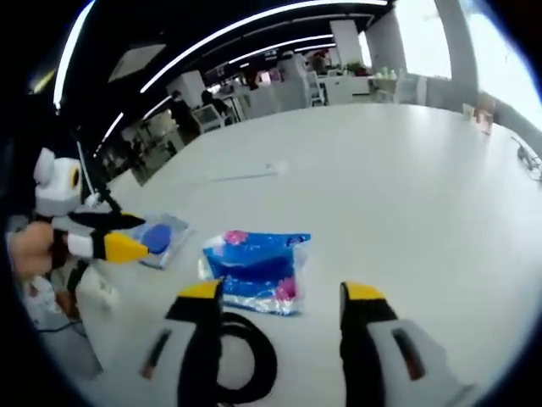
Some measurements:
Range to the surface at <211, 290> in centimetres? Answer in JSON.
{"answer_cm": 9.2}
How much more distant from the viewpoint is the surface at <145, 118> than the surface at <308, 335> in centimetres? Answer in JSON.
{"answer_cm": 382.9}
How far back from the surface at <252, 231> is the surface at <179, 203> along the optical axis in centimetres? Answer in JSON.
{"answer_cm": 14.7}
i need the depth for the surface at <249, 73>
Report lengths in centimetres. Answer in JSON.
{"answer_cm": 190.1}
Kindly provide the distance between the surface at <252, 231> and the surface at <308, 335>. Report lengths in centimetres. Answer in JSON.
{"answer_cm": 17.3}
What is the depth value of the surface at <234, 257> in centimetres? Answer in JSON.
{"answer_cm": 21.0}
